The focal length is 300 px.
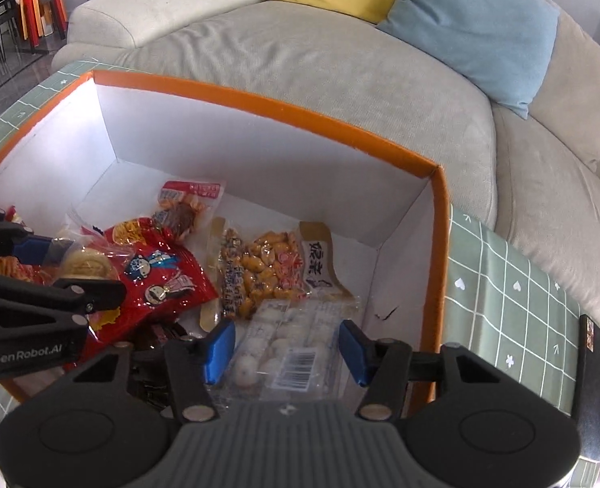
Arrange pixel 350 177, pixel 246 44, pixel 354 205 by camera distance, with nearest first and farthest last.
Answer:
pixel 350 177 < pixel 354 205 < pixel 246 44

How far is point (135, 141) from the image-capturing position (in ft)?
0.806

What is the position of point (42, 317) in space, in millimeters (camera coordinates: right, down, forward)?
(-94, 26, 78)

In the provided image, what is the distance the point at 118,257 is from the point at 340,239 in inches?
7.30

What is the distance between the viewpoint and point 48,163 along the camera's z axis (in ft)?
0.589

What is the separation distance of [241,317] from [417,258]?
0.128 m

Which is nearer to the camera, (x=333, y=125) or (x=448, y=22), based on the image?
(x=333, y=125)

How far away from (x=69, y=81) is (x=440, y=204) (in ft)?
1.906

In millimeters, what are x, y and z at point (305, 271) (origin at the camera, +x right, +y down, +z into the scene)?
(4, 21, 232)

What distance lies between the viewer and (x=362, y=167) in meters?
0.205

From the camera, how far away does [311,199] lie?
0.814ft

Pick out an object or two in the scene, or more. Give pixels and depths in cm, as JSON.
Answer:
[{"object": "blue cushion", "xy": [482, 43], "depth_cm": 51.0}]

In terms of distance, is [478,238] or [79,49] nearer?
[478,238]

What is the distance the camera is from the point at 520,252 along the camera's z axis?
0.326m

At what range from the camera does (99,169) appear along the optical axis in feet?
0.835

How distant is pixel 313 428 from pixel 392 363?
0.126ft

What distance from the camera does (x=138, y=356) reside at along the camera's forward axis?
7.8 centimetres

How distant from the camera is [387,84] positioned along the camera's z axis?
447 millimetres
